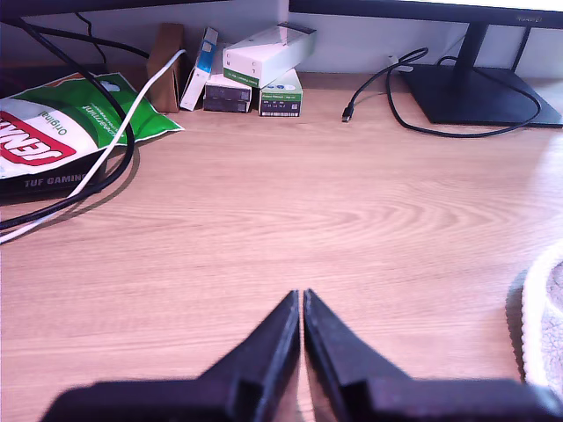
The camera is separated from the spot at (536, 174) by 402 mm.
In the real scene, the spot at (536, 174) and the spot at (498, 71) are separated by 268 mm, point to point.
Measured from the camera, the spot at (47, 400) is 207 mm away.
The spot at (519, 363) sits 243 mm from the camera.
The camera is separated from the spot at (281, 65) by 476 mm.
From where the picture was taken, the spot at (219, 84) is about 447 mm away.
